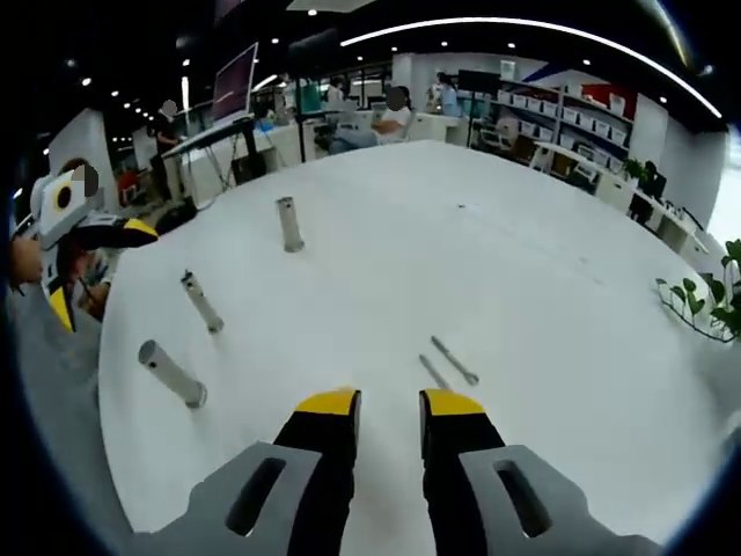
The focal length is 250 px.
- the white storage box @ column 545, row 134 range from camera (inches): 128
